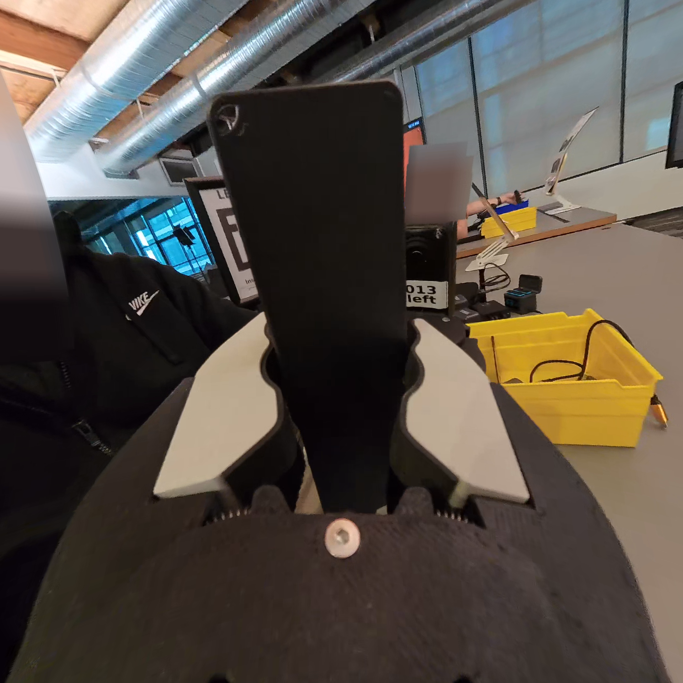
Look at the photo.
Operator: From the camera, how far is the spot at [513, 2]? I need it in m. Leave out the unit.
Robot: 3.252
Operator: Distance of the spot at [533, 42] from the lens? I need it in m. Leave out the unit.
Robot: 3.524
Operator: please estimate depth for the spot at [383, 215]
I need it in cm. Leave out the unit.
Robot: 8.1
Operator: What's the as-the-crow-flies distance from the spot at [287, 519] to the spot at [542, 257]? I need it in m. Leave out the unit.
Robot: 1.480
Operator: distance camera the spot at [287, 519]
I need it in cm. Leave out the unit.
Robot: 5.2
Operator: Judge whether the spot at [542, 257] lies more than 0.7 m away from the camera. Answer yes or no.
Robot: yes
